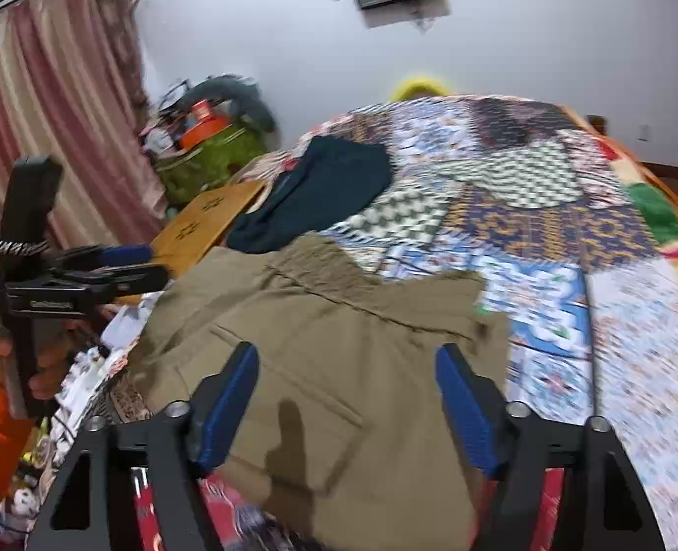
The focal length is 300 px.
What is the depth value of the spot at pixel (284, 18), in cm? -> 115.9 cm.
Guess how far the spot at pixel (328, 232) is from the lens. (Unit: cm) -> 35.8 cm.
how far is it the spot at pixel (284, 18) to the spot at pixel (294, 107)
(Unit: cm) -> 55.5 cm.
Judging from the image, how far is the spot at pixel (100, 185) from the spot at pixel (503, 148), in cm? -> 187.1 cm.
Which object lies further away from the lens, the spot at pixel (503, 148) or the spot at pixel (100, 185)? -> The spot at pixel (100, 185).
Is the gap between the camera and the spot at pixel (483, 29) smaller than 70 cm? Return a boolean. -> False
